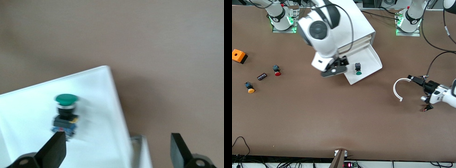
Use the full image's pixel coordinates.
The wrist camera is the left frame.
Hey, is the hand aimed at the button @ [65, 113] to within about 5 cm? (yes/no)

No.

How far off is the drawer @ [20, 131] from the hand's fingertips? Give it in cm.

34.1 cm.

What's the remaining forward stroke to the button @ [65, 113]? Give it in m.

0.172 m.

